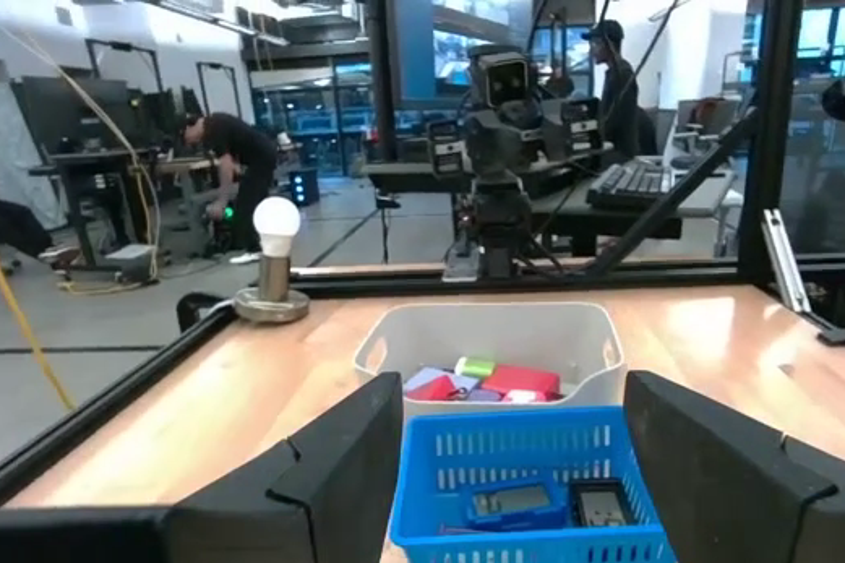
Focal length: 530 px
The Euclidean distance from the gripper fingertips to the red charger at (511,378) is 34.7 centimeters.
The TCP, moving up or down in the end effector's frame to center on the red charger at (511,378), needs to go 16.4 centimeters down.
